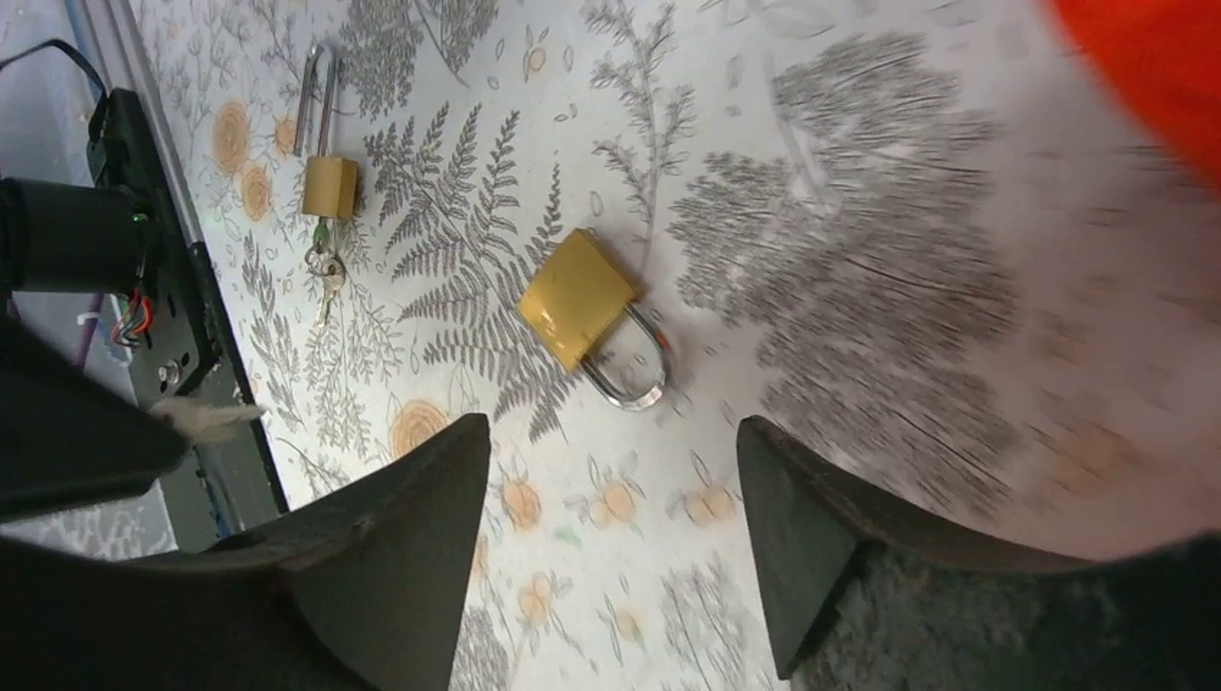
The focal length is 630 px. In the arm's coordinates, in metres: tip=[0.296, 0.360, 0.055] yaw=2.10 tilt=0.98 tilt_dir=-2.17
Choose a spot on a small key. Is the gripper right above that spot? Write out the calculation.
Small key: at (333, 274)
Going straight down, the gripper lands at: (703, 407)
Offset right in the image ≈ -0.186 m
Offset up in the image ≈ 0.052 m
Image right, in the arm's axes = (cos(yaw), sin(yaw)) = (cos(2.10), sin(2.10)) = (-0.505, 0.863)
Image up, in the arm's axes = (-sin(yaw), cos(yaw)) = (-0.863, -0.505)
Move = offset right · image right + offset up · image up = -0.186 · (-0.505, 0.863) + 0.052 · (-0.863, -0.505) = (0.049, -0.187) m
New position = tip + move = (0.296, 0.360) + (0.049, -0.187) = (0.345, 0.173) m
Length of the move = √(0.049² + (-0.187)²) = 0.193 m
Lined up (within 0.02 m)? 0.193 ≥ 0.02, so no
